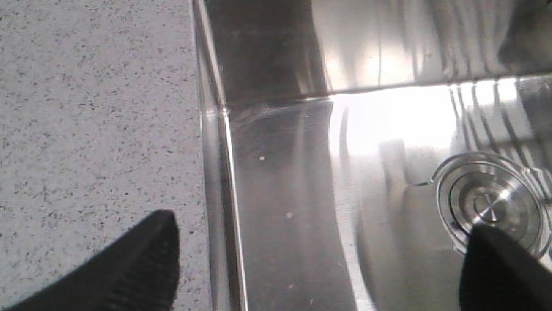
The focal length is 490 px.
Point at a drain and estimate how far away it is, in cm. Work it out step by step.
Position in the image: (484, 189)
Edges: (436, 198), (543, 206)
Apparent span = √((543 − 436)² + (206 − 198)²) = 107 px
Actual span ≈ 11.8 cm
Depth = focal length × actual span / apparent span = 490 × 11.8 / 107 = 54.0 cm
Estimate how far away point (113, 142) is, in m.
0.327
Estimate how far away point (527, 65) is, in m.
0.612
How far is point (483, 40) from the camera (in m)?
0.560
